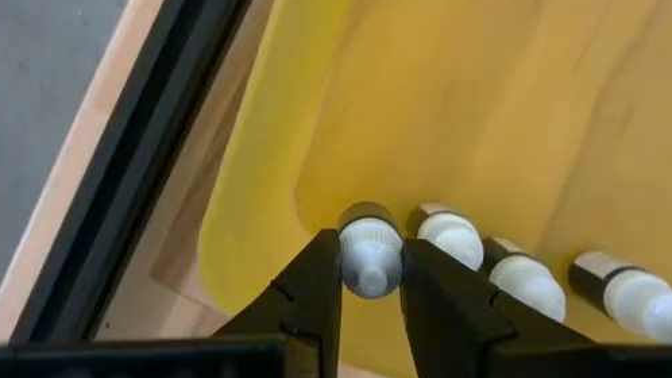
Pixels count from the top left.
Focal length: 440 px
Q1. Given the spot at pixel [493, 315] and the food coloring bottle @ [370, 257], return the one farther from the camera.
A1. The food coloring bottle @ [370, 257]

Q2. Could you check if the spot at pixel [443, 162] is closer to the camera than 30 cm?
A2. Yes

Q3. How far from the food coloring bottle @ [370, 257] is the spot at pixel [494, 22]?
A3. 10.6 cm

